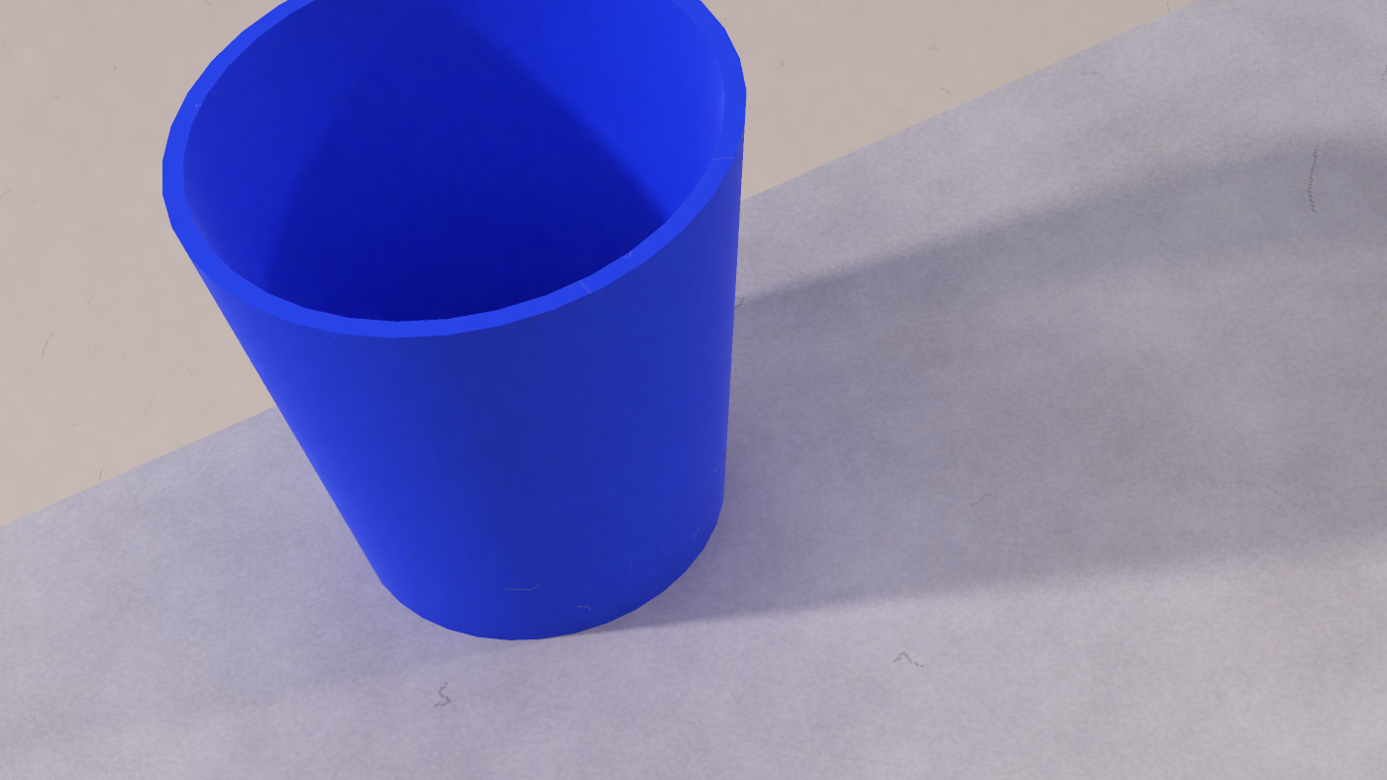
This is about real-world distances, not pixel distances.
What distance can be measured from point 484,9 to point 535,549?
0.082 meters

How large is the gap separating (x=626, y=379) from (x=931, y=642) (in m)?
0.067

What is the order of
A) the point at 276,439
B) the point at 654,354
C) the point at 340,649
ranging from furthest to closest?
the point at 276,439, the point at 340,649, the point at 654,354

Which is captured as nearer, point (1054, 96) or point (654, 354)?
point (654, 354)

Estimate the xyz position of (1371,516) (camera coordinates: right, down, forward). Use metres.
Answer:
(0.101, 0.019, 0.472)

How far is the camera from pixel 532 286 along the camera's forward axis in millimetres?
501

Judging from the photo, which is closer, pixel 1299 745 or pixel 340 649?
pixel 1299 745

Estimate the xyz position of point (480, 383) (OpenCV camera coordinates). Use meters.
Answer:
(-0.028, -0.001, 0.421)

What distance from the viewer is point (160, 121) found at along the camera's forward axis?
1.574m

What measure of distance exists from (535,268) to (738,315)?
38mm

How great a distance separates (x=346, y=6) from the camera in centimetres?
46.6

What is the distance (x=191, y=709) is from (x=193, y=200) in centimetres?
8.2

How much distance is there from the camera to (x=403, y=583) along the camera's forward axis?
474 millimetres

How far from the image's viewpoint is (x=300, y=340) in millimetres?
420

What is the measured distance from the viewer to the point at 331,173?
1.564 feet

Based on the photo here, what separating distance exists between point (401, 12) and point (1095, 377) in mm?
123

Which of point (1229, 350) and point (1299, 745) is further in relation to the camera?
point (1229, 350)

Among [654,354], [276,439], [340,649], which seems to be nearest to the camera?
[654,354]

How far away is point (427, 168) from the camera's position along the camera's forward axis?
1.595 feet

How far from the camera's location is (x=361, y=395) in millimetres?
426

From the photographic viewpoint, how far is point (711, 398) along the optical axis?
458 millimetres

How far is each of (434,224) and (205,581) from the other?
2.60 inches

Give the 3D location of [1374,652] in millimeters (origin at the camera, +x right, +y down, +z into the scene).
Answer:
(98, 38, 454)
